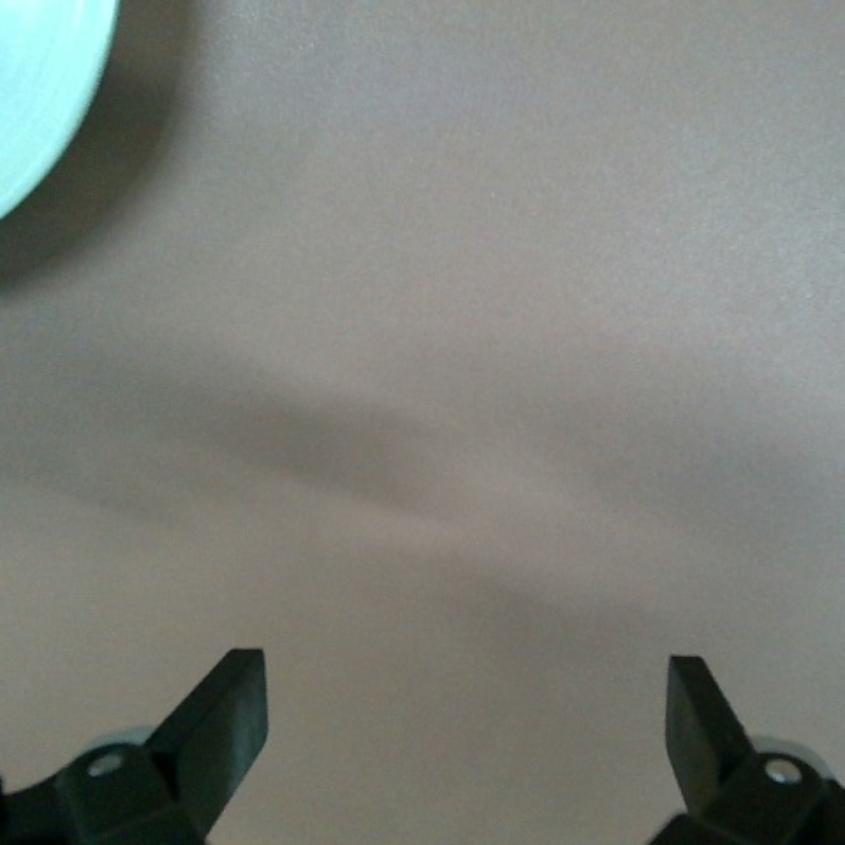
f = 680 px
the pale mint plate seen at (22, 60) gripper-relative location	121 mm to the left; 159 mm up; 32 mm forward
